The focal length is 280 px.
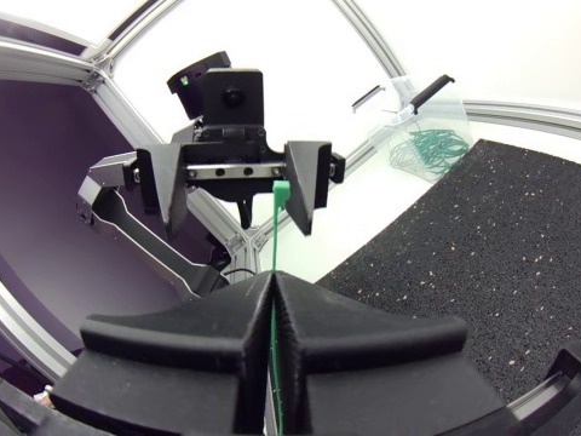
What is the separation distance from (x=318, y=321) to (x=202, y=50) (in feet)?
2.73

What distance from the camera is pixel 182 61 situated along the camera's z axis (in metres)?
0.66

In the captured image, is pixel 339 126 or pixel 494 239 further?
pixel 339 126

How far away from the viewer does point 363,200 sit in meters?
0.65

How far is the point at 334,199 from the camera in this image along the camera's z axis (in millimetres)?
762

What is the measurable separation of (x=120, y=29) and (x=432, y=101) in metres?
0.85

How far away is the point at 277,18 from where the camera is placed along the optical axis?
65.8 cm

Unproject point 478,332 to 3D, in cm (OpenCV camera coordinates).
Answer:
(21.2, 13.0, 23.6)

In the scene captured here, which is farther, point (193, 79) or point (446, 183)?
point (446, 183)

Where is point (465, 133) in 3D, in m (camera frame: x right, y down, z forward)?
(0.364, -0.167, 0.467)

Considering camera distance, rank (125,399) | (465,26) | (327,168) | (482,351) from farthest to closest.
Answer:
(465,26) > (482,351) > (327,168) > (125,399)

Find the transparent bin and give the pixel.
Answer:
(415, 127)

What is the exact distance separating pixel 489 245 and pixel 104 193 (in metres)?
0.59

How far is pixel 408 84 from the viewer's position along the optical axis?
22.33 inches

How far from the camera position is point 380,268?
16.91 inches

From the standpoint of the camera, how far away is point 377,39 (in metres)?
0.69

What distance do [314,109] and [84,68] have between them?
0.69 metres

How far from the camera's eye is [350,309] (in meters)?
0.06

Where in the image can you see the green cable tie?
[281, 194]
